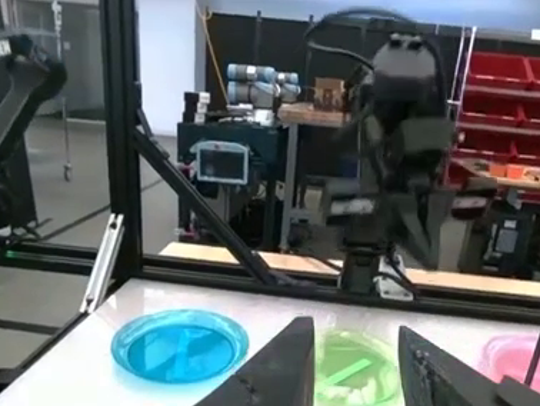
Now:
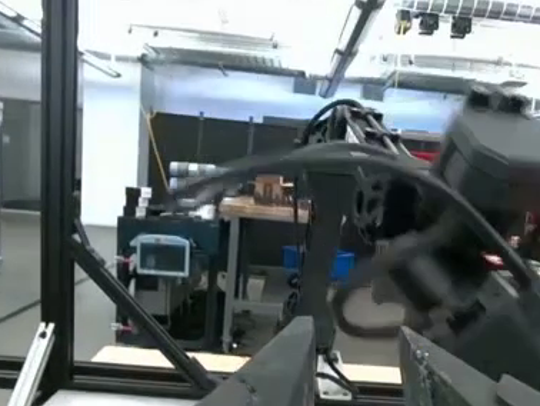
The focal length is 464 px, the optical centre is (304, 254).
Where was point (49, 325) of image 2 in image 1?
[118, 216]
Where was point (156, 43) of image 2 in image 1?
out of view
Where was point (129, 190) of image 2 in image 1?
[187, 96]
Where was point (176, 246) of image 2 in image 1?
[235, 153]
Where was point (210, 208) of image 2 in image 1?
[269, 113]
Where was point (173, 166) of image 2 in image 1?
[231, 69]
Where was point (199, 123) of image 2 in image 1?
[256, 24]
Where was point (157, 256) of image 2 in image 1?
[217, 163]
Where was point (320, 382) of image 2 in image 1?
[381, 283]
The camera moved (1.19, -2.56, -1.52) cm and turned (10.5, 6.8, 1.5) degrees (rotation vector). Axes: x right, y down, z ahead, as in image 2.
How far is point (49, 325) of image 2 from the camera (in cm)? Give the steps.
Same point in image 1: (118, 216)
Lens distortion: small
Corrected for the turn = (118, 216) rotated by (-10.5, -6.8, -1.5) degrees = (50, 308)
Shift in y = 308 - 325 = -17 px
Pixels from centre = 308 - 254 = 54 px
Depth = (focal length * move down - pixels from centre * move ahead) / shift = (464 * (-2.56) - 54 * (-1.52)) / (-17) = (-1187.84 - (-82.08)) / (-17) = -1105.76 / (-17) = 65.0 cm
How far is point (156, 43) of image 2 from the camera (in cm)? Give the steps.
Same point in image 1: out of view, so can't triangulate
Estimated depth ~ 482.4 cm
